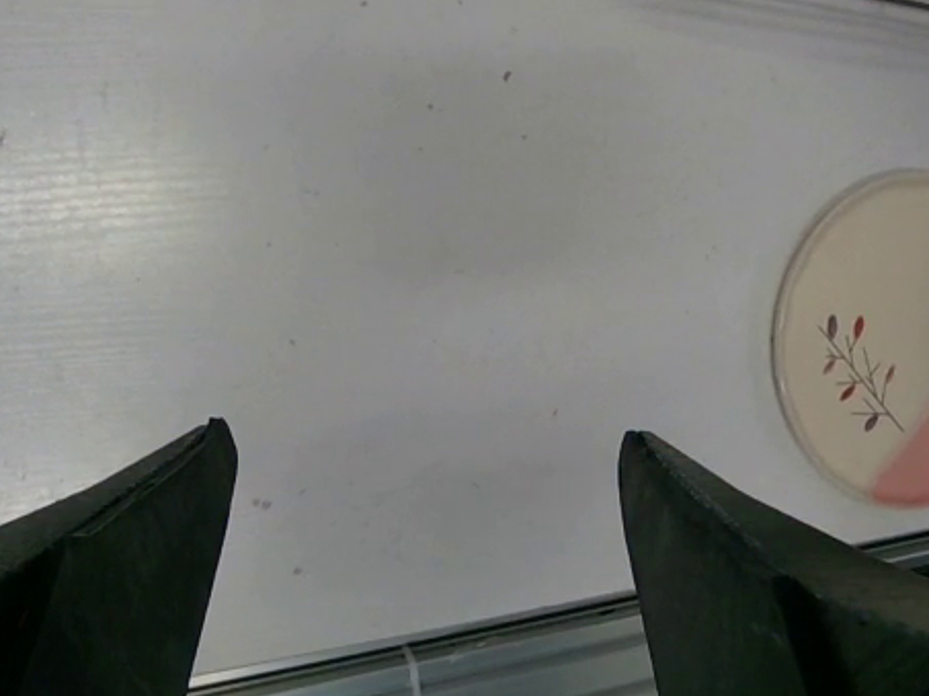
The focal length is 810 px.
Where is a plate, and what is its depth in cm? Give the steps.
Location: (913, 300)
Edges: (910, 171), (910, 506)
Size in the image = 506 - 171 = 335 px
Real size ≈ 21.2 cm
Depth = focal length × real size / size in the image = 810 × 21.2 / 335 = 51.3 cm
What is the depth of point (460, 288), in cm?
43.3
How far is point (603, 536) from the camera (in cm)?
46.4
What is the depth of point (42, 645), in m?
0.08
